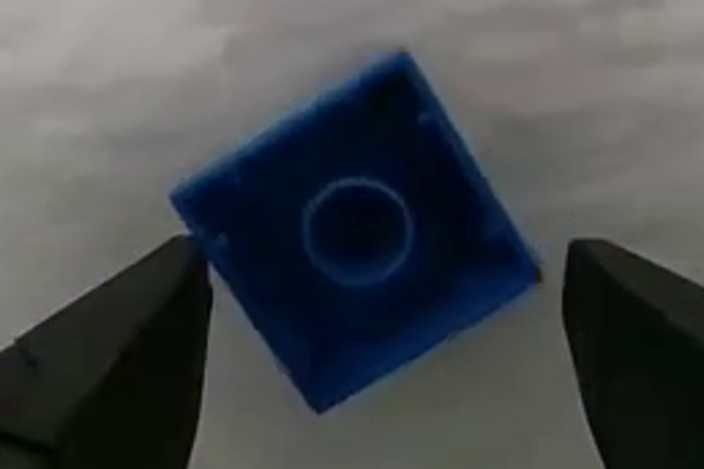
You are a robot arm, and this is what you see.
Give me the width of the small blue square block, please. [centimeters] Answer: 3.8
